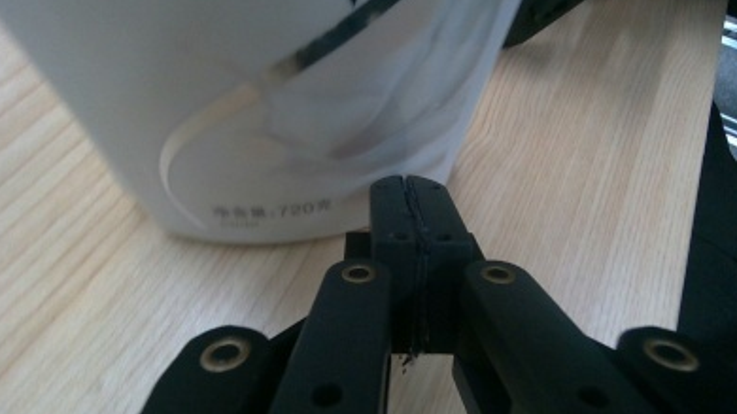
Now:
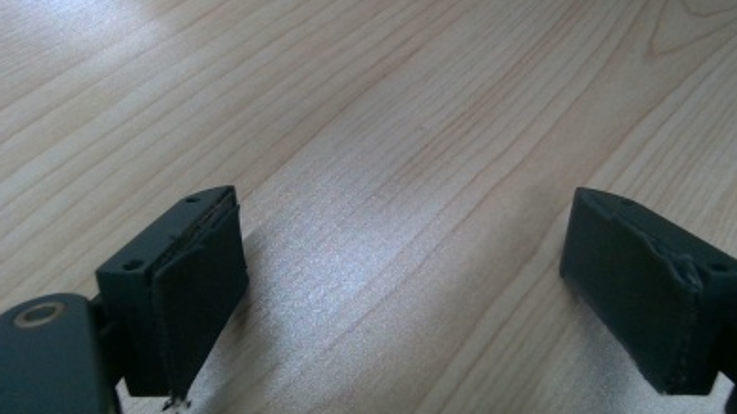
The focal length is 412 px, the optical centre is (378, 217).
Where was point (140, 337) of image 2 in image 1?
on the gripper
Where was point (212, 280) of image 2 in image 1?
on the gripper
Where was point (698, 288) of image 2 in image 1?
on the gripper
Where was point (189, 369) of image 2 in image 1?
on the gripper
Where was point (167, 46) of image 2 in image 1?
out of view
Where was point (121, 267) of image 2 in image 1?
on the gripper
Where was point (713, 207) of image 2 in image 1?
[426, 395]
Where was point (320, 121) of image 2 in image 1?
out of view
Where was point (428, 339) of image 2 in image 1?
out of view
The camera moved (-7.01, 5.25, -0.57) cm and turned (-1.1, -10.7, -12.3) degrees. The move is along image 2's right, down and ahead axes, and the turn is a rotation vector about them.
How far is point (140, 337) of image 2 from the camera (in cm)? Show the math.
Match in image 1: it moves with the camera, so can't triangulate
Depth ≈ 6.2 cm
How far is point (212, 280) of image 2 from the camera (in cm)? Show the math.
Match in image 1: it moves with the camera, so can't triangulate
Depth ≈ 7.6 cm
